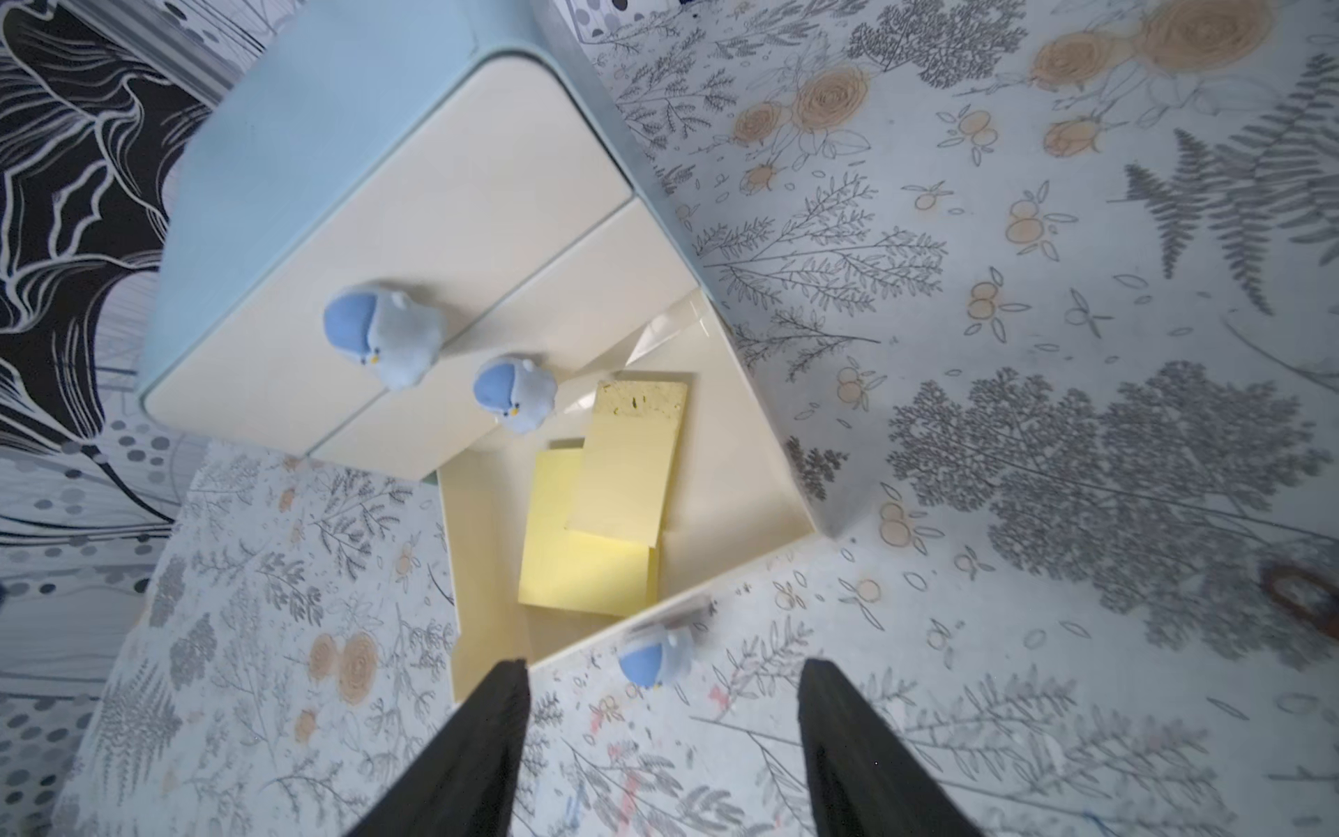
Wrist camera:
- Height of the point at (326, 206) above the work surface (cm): 17
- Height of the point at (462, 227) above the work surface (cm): 14
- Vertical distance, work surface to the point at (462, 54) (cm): 17
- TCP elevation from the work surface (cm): 12
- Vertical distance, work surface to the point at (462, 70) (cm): 17
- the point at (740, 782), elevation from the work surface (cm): 0
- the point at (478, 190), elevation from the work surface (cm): 14
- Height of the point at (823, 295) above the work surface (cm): 0
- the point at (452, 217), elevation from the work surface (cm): 14
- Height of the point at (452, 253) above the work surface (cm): 14
